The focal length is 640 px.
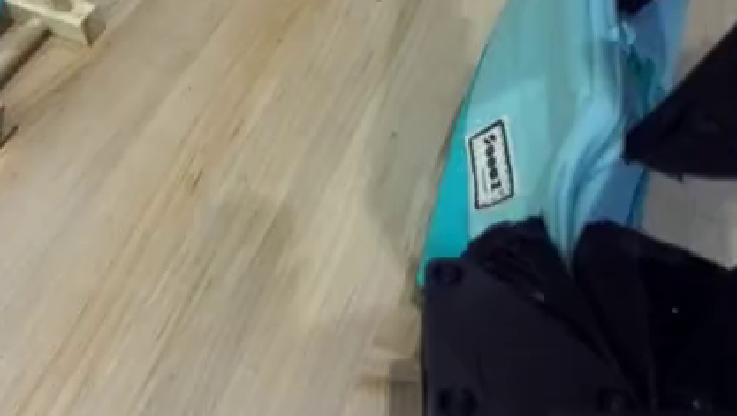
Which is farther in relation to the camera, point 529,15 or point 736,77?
point 529,15

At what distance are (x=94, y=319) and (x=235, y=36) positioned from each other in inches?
6.04

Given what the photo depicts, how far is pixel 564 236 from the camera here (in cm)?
18.2

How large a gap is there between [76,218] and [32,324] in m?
0.046

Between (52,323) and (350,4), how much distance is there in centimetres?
20.6

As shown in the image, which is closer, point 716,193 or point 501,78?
point 501,78

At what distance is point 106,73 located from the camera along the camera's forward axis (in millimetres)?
319

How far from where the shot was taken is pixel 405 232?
0.277m

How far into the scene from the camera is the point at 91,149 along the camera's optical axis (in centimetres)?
29.9

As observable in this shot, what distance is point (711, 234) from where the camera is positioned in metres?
0.275

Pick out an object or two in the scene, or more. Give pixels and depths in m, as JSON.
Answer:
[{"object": "wooden stand", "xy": [62, 16], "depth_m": 0.317}]

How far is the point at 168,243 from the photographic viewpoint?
0.905 ft

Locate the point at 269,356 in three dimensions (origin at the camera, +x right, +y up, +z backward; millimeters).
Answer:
(-38, -57, -253)

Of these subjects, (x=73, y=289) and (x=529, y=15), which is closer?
(x=529, y=15)

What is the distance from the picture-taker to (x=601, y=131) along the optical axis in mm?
187

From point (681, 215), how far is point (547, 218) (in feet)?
0.424

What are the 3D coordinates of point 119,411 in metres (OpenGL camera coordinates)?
(-0.090, -0.074, -0.244)

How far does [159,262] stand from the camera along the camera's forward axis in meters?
0.272
